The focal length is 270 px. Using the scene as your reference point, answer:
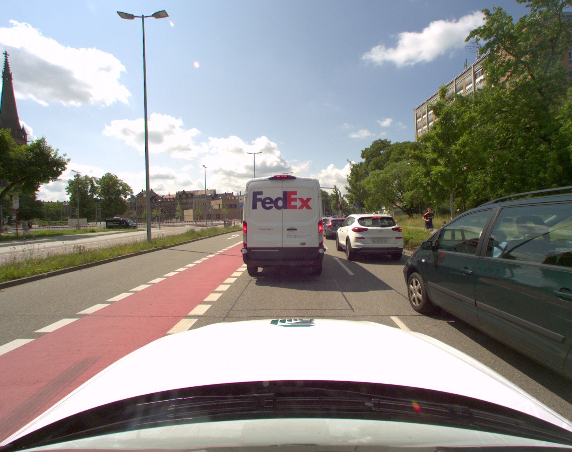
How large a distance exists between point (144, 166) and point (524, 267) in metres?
15.5

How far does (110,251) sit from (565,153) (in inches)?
964

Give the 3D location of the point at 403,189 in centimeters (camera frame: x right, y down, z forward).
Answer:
(1506, -461, 3421)

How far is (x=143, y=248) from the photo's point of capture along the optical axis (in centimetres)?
1240

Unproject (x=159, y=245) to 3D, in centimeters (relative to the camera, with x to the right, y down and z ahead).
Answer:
(-632, 94, 1345)

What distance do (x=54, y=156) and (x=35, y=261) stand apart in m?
26.7

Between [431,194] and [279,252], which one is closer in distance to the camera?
[279,252]

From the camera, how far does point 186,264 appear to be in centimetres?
907

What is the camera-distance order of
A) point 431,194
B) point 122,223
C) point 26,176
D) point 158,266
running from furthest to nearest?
point 122,223, point 26,176, point 431,194, point 158,266

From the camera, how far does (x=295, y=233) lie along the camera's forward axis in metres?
6.37

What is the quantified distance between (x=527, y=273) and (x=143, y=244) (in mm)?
13724

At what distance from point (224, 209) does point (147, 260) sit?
68182 millimetres

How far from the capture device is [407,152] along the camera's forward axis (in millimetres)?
9596

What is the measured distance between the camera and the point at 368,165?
6634cm

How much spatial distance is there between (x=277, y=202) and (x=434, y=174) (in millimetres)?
5499

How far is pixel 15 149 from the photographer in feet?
81.5

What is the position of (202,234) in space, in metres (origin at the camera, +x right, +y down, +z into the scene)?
(-6.36, 0.62, 20.60)

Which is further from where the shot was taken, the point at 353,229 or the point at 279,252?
the point at 353,229

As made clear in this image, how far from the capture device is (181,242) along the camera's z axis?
15.7 m

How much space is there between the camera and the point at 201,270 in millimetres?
8088

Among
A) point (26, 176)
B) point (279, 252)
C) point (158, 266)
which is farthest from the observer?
point (26, 176)

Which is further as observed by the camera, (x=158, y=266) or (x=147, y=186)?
(x=147, y=186)

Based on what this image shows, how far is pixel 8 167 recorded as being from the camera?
24.6 meters
